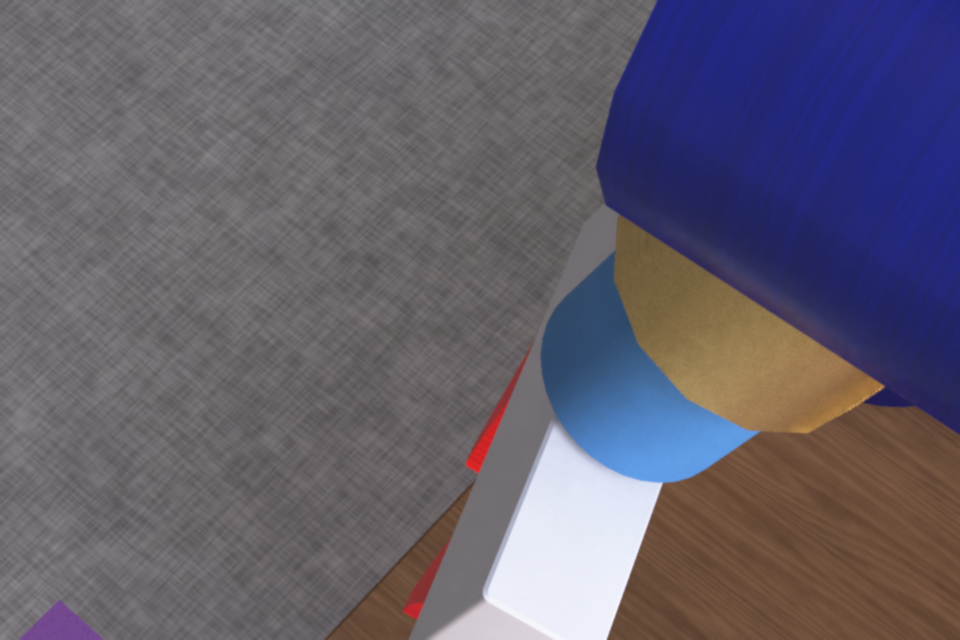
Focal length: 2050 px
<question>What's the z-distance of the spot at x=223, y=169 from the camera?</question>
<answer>2.06 meters.</answer>
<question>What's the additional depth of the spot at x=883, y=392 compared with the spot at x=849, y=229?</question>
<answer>0.59 meters.</answer>
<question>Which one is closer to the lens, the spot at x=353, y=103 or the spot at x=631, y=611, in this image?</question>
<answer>The spot at x=631, y=611.</answer>
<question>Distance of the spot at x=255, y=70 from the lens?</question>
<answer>2.12 meters.</answer>
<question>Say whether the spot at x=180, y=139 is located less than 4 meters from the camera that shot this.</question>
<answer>Yes.</answer>
